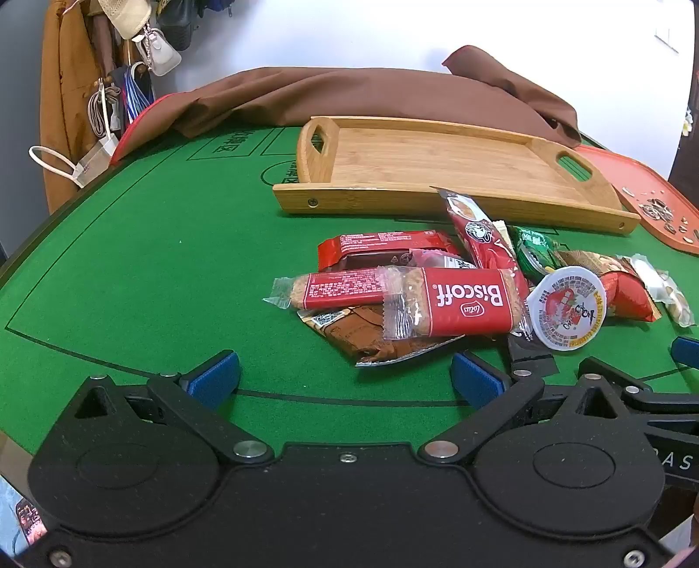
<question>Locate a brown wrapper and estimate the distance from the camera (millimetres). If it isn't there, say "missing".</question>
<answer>(376, 337), 149 mm</answer>
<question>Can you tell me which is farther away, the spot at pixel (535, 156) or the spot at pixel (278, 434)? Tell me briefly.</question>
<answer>It would be the spot at pixel (535, 156).</answer>
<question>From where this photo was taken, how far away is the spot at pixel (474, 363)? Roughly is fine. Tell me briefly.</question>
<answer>Its depth is about 119 mm.</answer>
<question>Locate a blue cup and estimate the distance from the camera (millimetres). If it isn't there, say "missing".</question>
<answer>missing</answer>
